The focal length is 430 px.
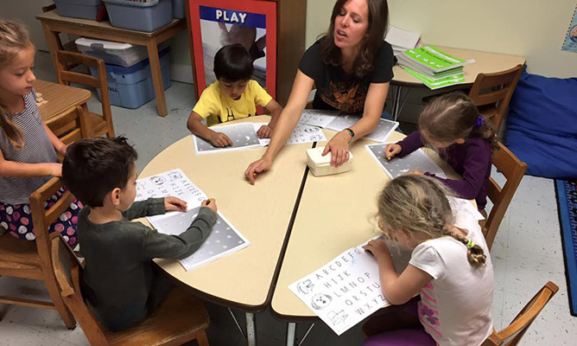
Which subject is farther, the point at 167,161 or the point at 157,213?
the point at 167,161

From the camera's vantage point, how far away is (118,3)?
3.03m

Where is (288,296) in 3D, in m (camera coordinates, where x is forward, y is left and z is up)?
(1.11, 0.00, -0.32)

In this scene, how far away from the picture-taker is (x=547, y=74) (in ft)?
9.71

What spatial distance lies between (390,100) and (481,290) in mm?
2383

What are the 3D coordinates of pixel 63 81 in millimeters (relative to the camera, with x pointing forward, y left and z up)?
(2432, 1276, 517)

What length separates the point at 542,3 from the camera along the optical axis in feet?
9.02

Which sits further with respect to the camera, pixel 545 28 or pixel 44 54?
pixel 44 54

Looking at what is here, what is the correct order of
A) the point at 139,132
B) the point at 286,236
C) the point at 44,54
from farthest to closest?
the point at 44,54
the point at 139,132
the point at 286,236

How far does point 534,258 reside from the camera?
2.22 meters

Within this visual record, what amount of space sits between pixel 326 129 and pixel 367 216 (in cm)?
62

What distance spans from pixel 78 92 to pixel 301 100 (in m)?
1.15

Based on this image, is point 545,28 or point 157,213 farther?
point 545,28

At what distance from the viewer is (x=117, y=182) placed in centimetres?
114

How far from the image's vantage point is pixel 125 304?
126cm

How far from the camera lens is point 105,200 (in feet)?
3.74

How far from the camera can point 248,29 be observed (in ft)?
9.77

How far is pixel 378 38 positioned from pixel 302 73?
14.2 inches

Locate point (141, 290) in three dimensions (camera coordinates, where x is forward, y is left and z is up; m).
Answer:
(1.26, 0.43, -0.34)

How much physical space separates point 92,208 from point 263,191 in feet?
1.82

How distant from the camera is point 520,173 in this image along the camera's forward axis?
1.51 meters

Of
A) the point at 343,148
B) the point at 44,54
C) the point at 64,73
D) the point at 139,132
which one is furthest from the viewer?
the point at 44,54

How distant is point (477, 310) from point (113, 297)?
103 cm
